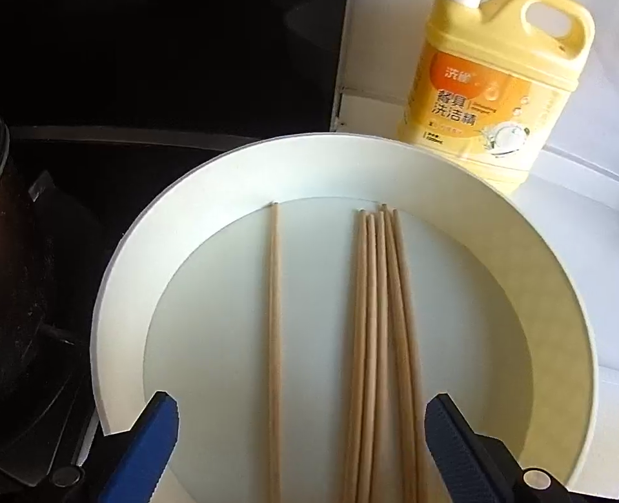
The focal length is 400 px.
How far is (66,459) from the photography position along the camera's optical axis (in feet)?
0.634

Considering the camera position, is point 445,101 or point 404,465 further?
point 445,101

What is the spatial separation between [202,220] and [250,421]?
14.0 cm

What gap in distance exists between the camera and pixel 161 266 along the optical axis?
9.66 inches

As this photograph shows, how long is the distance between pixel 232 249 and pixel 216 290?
36 mm

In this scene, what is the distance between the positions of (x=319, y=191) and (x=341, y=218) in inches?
1.10

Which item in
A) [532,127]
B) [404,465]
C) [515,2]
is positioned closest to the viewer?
[404,465]

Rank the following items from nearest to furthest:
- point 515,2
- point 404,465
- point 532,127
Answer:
1. point 404,465
2. point 515,2
3. point 532,127

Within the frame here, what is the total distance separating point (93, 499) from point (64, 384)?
6.27 inches

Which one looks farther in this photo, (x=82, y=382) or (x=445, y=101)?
(x=445, y=101)

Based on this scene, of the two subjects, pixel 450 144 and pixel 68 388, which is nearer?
pixel 68 388

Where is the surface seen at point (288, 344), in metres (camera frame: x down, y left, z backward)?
(0.057, 0.013, -0.238)

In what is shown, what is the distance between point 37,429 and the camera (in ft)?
0.660

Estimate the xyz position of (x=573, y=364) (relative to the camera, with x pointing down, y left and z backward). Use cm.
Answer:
(6.5, -16.6, -20.0)

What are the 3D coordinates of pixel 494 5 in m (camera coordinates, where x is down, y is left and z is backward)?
(-0.197, -0.143, -0.242)

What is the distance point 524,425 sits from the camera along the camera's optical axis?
213 mm

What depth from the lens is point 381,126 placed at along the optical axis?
1.375ft

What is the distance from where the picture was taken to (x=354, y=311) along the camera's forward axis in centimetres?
25.6

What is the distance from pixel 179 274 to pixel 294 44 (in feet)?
0.681

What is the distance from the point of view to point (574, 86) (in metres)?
0.262

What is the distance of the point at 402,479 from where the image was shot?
0.626 ft

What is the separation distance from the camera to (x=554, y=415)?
0.194 meters

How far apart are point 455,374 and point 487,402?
30 mm
